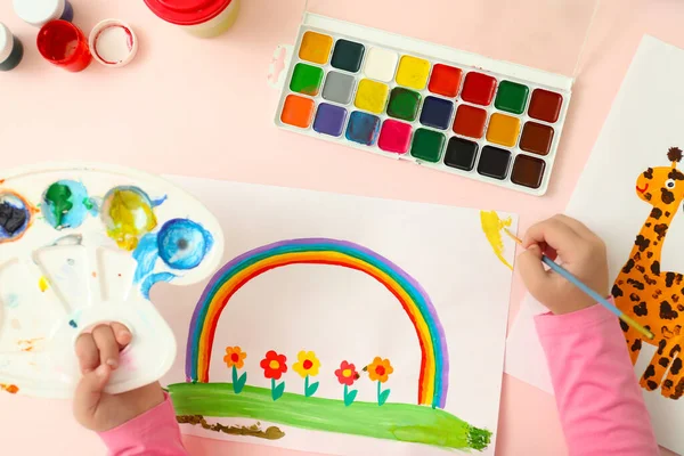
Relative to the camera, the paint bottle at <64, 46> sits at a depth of 28 in.
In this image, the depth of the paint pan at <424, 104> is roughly 27 in.
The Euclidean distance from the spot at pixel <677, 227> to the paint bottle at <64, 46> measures 20 in.
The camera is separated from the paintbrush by 25 in.
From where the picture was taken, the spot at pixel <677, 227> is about 26 in away.
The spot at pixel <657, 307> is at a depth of 27 in.
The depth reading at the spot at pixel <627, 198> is 27 in.
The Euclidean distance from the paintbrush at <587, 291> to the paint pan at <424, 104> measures 8 in.
